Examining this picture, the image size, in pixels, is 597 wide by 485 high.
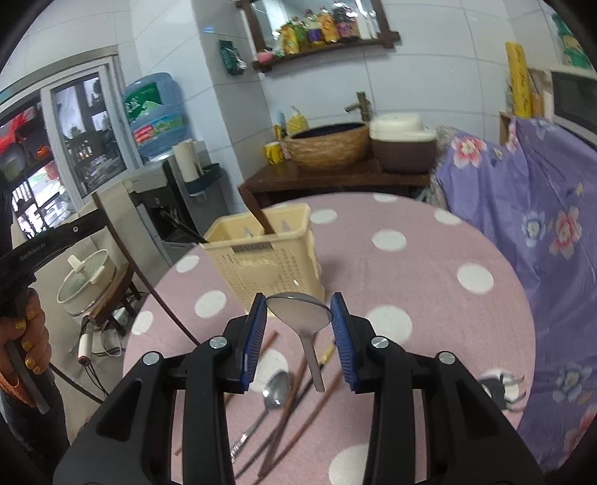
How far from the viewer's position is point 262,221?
31.9 centimetres

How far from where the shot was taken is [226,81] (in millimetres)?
843

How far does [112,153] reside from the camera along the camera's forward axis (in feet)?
2.786

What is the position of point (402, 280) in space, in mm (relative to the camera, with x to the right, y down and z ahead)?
(175, 66, 353)

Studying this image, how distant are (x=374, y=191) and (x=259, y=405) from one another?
2.611 ft

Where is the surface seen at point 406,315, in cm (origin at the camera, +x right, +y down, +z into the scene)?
(15.8, 10.9, 29.6)

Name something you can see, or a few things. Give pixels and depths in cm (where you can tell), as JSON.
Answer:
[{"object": "stool", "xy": [112, 294], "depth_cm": 48.6}, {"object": "pink dotted table", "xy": [429, 299], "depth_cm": 30.6}, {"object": "metal spoon", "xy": [299, 312], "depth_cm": 11.6}, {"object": "purple flowered cloth", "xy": [541, 231]}, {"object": "cream utensil basket", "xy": [267, 257], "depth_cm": 28.1}]

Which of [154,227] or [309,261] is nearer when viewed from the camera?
[309,261]

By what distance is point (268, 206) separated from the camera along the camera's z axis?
1.028 meters

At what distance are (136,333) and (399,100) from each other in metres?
1.340

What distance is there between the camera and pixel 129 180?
2.969 ft

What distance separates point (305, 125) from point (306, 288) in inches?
42.45

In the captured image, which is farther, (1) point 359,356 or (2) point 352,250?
(2) point 352,250

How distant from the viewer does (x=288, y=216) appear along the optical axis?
0.318 meters

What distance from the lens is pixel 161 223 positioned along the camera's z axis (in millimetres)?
1043

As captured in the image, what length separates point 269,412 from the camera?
226mm

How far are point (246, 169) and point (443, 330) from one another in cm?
103.2

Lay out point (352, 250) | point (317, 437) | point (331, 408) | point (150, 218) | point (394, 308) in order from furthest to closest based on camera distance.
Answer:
point (150, 218)
point (352, 250)
point (394, 308)
point (331, 408)
point (317, 437)
